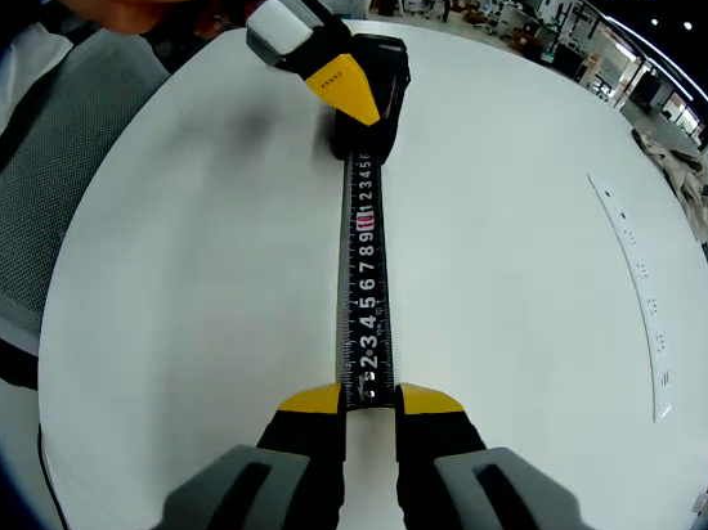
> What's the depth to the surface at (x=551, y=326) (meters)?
0.149 meters
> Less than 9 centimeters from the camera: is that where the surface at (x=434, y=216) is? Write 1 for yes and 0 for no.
0
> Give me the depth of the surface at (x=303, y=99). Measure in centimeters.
23.4 centimeters
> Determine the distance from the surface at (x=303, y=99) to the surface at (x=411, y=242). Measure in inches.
7.4 inches
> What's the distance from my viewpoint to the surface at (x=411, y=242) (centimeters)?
16.9 centimeters
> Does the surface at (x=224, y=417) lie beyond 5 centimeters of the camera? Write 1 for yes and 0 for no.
1
